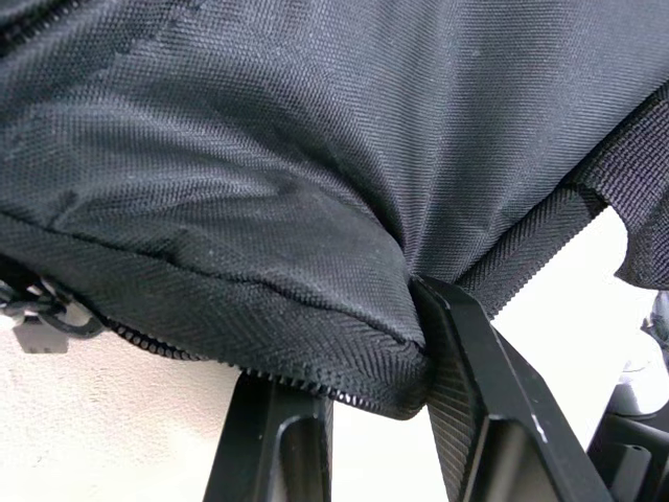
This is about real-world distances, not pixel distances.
The segment joining the spot at 139,246 and the spot at 628,157 has a length of 11.3 cm.
The segment joining the spot at 627,151 and the spot at 300,37 has a length of 8.7 cm.
The segment joining the spot at 312,100 and the spot at 381,76 has a length of 1.8 cm.
Between the spot at 628,157 and the spot at 373,84, the greater distance from the camera belongs to the spot at 628,157.
Between the spot at 139,246 and the spot at 627,151, the one more in the foreground is the spot at 139,246.
The depth of the spot at 381,76 is 8.1 cm.
